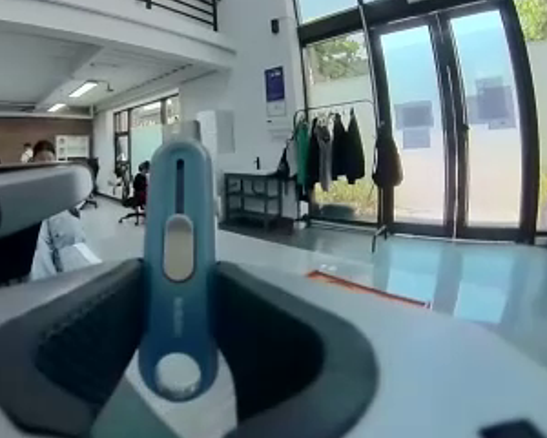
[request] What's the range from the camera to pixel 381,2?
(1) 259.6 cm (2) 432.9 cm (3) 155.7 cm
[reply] 1
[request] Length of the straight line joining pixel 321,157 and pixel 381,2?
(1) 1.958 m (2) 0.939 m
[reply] 1
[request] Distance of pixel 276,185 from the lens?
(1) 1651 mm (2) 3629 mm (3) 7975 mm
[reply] 2
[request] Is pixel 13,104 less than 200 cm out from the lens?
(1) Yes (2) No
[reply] 2
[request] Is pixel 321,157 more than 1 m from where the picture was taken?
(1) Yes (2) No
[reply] 1
